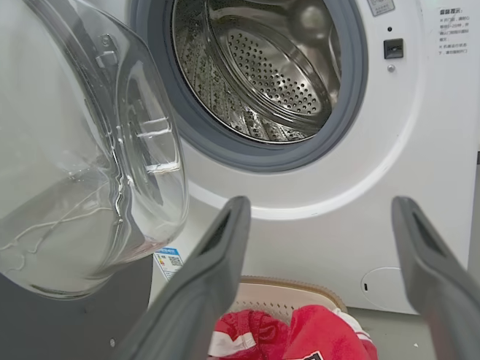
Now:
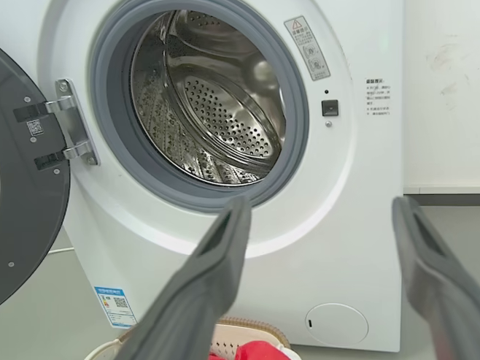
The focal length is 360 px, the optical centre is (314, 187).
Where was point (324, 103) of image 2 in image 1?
[387, 43]
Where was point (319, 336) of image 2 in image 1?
[376, 300]
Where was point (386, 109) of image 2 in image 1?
[463, 46]
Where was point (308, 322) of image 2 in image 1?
[364, 286]
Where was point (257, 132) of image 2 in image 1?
[305, 87]
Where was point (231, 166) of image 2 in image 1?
[278, 124]
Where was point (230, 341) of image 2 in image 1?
[285, 302]
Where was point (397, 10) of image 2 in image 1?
out of view
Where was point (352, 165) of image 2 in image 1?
[419, 115]
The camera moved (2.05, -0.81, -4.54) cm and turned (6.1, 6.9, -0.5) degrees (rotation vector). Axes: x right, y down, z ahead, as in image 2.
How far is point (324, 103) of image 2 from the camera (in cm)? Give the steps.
Match in image 1: (387, 43)
Lens distortion: small
With the camera's turn undone = (387, 43) rotated by (-6.1, -6.9, 0.5) degrees = (342, 88)
Disparity in x = 342 − 324 = 18 px
Pixels from centre = 342 − 314 = 28 px
Depth = (focal length × move right − pixels from centre × move ahead) / disparity = (360 × 2.05 − 28 × (-4.54)) / 18 = (738 − (-127.12)) / 18 = 865.12 / 18 = 48.1 cm
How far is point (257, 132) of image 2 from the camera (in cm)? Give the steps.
Match in image 1: (305, 87)
Lens distortion: small
With the camera's turn undone = (305, 87) rotated by (-6.1, -6.9, 0.5) degrees = (263, 126)
Disparity in x = 263 − 257 = 6 px, too small to triangulate
Estimated depth ≈ 92.8 cm
